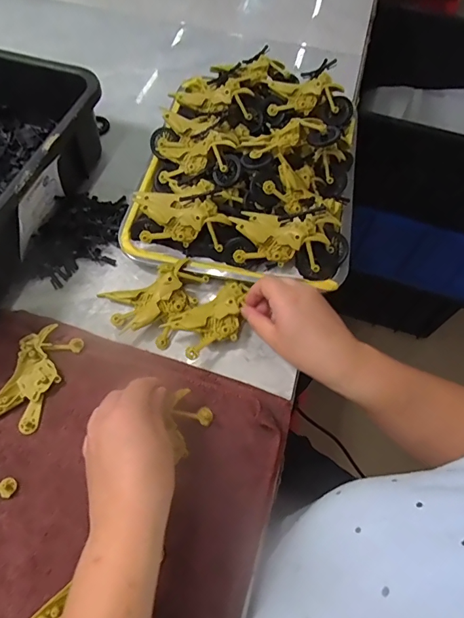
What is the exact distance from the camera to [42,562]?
0.34 metres

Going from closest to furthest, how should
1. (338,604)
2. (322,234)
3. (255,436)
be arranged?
(338,604), (255,436), (322,234)

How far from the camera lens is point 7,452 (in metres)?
0.38

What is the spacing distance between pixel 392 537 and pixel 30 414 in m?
0.32

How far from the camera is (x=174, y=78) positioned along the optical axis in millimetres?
666

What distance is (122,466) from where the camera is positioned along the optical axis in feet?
0.94

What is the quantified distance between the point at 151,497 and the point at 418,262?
3.382 feet

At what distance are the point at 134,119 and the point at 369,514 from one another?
59.6cm

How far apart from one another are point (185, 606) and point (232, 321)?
0.796ft

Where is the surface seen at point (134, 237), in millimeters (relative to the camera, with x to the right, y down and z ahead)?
(-111, -81, 481)

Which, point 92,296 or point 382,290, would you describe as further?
point 382,290

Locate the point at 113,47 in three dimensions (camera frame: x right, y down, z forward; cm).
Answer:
(-20.8, -45.8, 74.0)

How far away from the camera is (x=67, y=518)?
34.9 cm

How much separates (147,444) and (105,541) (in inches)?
2.54

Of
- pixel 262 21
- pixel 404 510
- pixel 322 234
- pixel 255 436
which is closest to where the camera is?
pixel 404 510

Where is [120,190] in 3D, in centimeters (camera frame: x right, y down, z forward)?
(-14.4, -15.3, 54.5)

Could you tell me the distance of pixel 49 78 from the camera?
523mm

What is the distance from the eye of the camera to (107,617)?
0.24 metres

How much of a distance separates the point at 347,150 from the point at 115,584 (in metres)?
0.54

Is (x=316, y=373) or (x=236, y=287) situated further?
(x=236, y=287)

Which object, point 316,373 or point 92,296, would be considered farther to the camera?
point 92,296

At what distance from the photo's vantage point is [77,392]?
0.41 m

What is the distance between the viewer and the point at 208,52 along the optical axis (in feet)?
2.22
